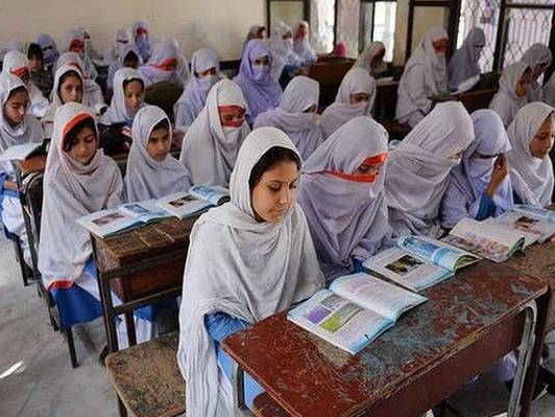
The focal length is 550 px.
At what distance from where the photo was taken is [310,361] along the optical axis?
4.14ft

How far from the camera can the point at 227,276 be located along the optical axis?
5.32 feet

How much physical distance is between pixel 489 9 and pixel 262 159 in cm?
546

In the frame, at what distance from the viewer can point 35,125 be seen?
159 inches

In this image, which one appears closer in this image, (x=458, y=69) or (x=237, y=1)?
(x=458, y=69)

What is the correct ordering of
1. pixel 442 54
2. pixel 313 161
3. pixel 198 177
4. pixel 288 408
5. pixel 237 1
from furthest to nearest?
pixel 237 1 → pixel 442 54 → pixel 198 177 → pixel 313 161 → pixel 288 408

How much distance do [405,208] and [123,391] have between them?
136 cm

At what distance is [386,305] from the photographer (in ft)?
4.65

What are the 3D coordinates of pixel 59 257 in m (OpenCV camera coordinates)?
(-0.99, 0.22, 2.53)

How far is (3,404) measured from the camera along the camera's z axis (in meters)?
2.48

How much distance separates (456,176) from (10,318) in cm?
253

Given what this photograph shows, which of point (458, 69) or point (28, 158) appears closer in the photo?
point (28, 158)

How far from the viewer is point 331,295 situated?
4.93ft

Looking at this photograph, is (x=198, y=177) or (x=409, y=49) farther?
(x=409, y=49)

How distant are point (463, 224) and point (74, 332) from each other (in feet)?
6.96

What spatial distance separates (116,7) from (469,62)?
4.88m

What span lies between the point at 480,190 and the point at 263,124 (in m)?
1.93

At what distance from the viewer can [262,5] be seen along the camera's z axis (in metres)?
8.96

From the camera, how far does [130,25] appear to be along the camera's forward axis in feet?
26.1

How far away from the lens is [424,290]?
5.13 ft

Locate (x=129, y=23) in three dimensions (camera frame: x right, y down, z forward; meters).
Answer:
(-2.12, -2.65, 7.96)

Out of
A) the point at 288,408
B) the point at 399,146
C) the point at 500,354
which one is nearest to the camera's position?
the point at 288,408

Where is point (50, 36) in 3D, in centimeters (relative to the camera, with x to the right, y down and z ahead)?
(-302, -230, 742)
